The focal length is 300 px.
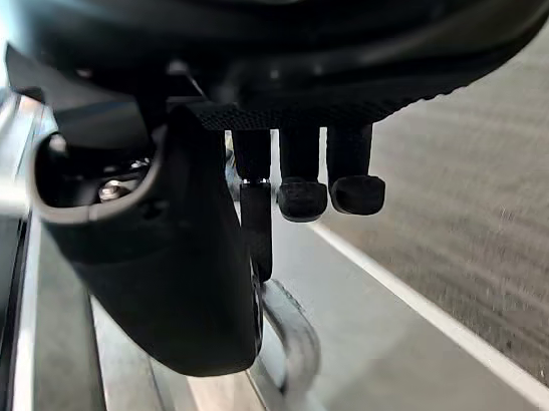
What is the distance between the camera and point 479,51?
0.050 metres

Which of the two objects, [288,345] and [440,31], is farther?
[288,345]

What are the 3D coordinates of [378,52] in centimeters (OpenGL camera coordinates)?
(1.6, 2.4, -4.8)

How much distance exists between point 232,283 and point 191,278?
1.3cm

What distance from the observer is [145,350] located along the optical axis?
6.9cm

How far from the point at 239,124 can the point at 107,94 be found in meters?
0.031

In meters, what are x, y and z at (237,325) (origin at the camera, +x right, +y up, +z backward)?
(-0.010, -0.031, -0.076)

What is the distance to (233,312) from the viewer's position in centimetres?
7.4

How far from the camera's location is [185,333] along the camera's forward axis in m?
0.067

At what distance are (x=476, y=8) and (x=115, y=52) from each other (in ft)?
0.171

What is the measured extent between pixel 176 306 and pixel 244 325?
0.077 ft

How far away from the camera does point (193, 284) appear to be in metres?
0.062

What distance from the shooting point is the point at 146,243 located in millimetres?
52

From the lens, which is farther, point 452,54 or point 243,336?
point 243,336

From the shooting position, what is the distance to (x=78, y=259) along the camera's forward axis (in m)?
0.051

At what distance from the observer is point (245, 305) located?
79mm

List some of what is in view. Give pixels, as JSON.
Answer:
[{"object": "door handle", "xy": [292, 340]}]

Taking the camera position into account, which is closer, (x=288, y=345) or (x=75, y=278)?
(x=288, y=345)
